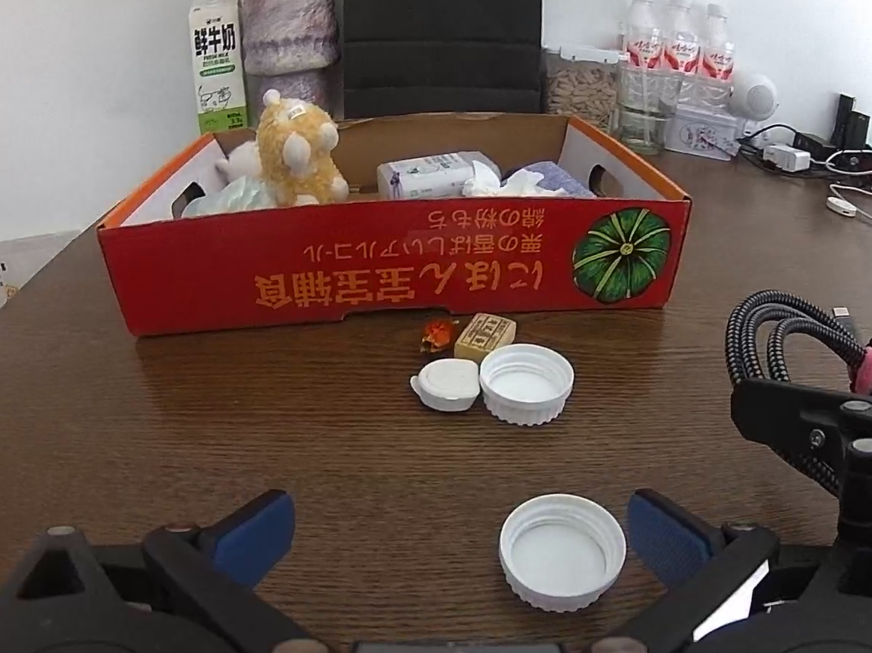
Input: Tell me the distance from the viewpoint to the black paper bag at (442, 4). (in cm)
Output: about 58.0 cm
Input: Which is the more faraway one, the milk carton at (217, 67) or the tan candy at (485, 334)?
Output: the milk carton
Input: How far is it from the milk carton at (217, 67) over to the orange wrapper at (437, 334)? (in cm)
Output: about 62.4 cm
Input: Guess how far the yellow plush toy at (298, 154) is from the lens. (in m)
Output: about 0.340 m
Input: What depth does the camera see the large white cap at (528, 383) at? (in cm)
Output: about 23.9 cm
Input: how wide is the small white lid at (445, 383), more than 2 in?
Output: no
